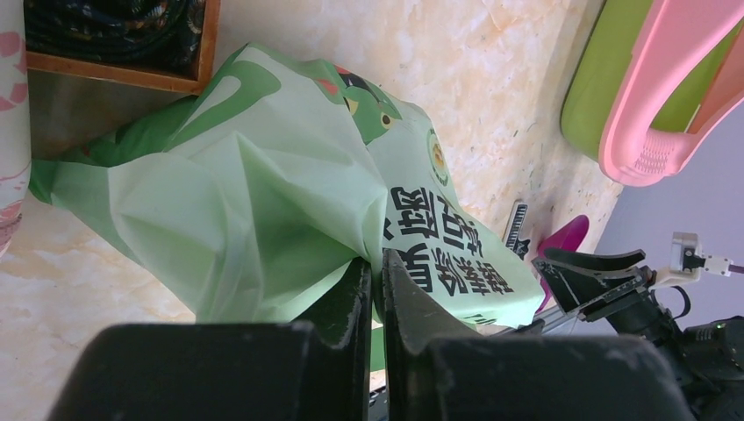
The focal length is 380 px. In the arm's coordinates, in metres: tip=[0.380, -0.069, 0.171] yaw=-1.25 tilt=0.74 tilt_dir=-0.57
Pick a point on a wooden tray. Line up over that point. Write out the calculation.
Wooden tray: pixel (143, 76)
Spot straight below the gripper: (247, 159)
Gap right in the picture ≈ -0.056 m
Gap up in the picture ≈ 0.064 m
Picture right, in the arm's axes = (cos(yaw), sin(yaw)) = (cos(-1.25), sin(-1.25)) = (0.315, -0.949)
Picture up, in the arm's axes = (-sin(yaw), cos(yaw)) = (0.949, 0.315)
Move = gap right × picture right + gap up × picture up = -0.056 × (0.315, -0.949) + 0.064 × (0.949, 0.315) = (0.043, 0.073) m
Goal = tip + move = (0.380, -0.069) + (0.043, 0.073) = (0.423, 0.004) m
Distance to move = √(0.043² + 0.073²) = 0.085 m
Lined up to begin with (within 0.02 m)? 0.085 ≥ 0.02, so no
